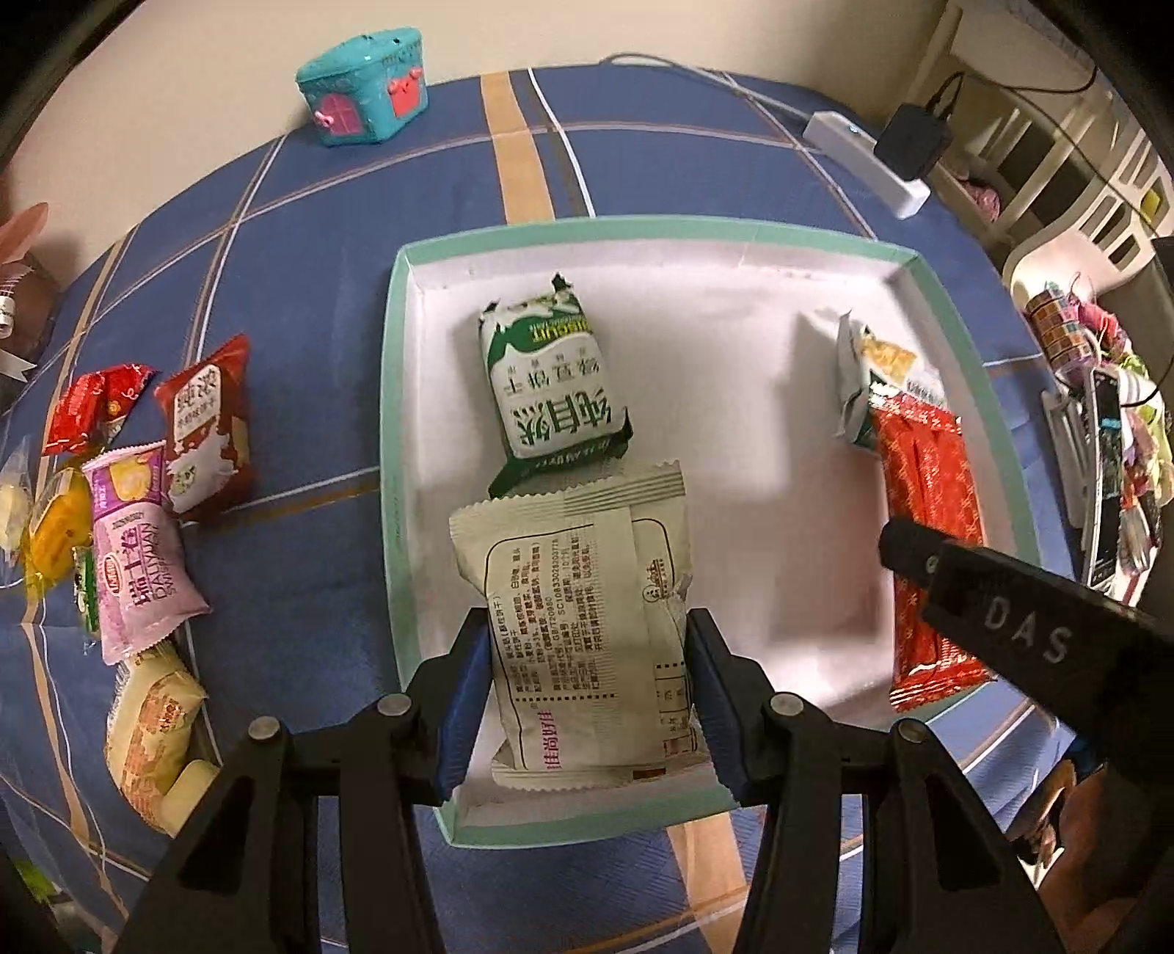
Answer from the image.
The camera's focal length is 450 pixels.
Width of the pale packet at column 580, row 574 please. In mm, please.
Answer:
I'd estimate 46 mm.
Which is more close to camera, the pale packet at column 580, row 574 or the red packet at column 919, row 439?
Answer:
The pale packet, I think.
